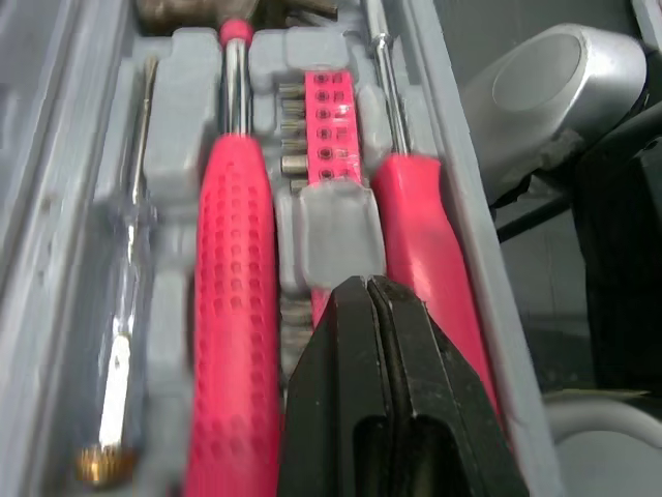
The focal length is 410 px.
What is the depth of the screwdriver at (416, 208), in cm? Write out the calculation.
Real size: about 1.7 cm
Endpoints: (381, 218), (442, 202)
Size in pixels = sqrt((442 - 381)^2 + (218 - 202)^2) = 63 px
Distance from the camera = focal length * real size / size in pixels = 410 * 1.7 / 63 = 11.1 cm
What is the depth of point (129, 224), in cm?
11.5
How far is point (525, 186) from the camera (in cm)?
28.0
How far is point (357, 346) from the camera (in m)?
0.067
